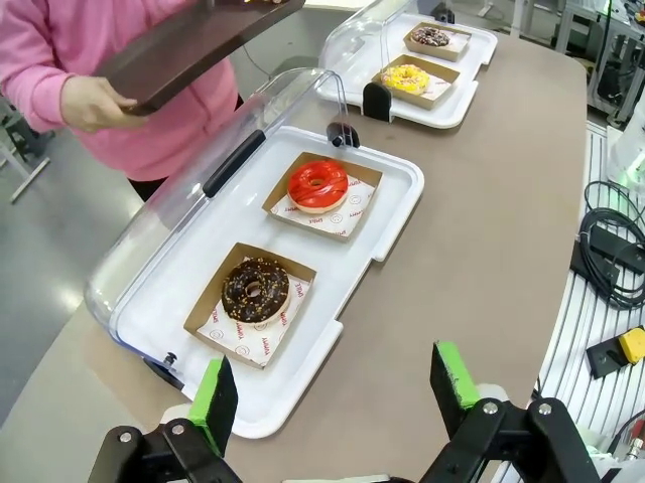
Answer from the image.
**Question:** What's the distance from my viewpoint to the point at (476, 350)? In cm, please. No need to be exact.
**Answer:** 41

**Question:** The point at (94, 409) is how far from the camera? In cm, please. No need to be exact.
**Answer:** 127

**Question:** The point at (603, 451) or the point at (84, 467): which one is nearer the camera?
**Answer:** point at (603, 451)

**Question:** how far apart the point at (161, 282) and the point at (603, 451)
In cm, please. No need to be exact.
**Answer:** 77

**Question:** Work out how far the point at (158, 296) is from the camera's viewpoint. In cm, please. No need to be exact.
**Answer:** 51

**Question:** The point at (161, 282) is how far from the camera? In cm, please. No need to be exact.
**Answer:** 52

